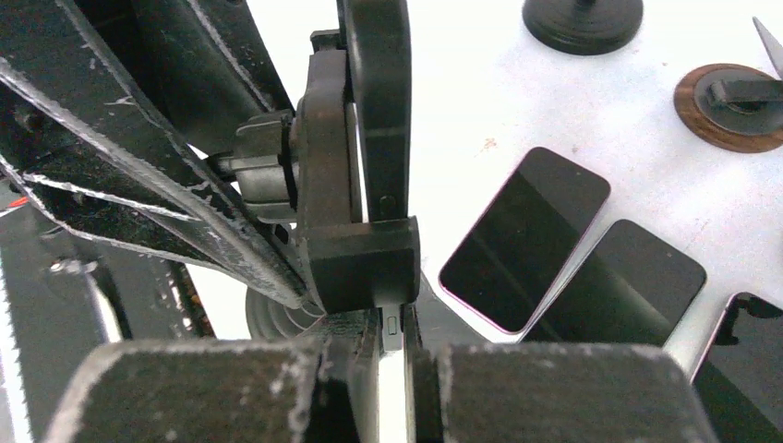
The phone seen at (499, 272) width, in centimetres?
Probably around 6.8 centimetres.
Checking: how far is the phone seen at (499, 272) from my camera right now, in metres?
Looks like 0.287 metres.
